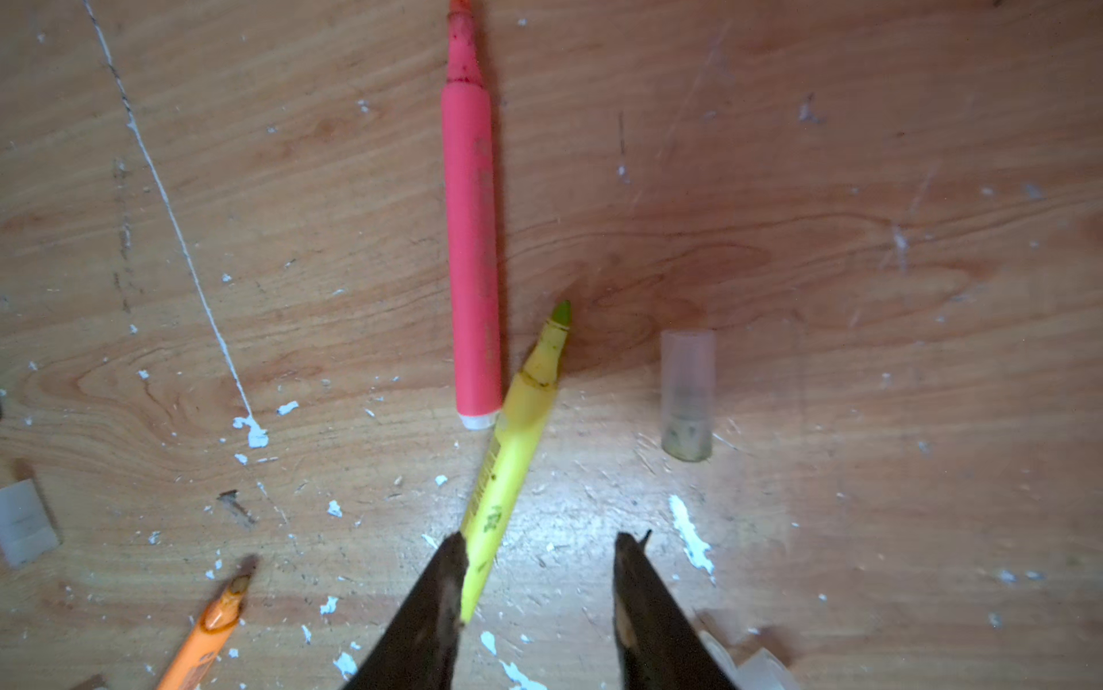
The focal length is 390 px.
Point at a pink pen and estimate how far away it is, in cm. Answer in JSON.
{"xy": [465, 99], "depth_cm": 11.2}
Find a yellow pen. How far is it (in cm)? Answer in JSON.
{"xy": [530, 398], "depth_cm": 12.3}
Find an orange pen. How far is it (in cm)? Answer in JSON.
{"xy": [216, 624], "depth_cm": 16.7}
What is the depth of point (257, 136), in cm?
13.9
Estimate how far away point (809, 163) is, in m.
0.109
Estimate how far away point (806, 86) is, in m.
0.106
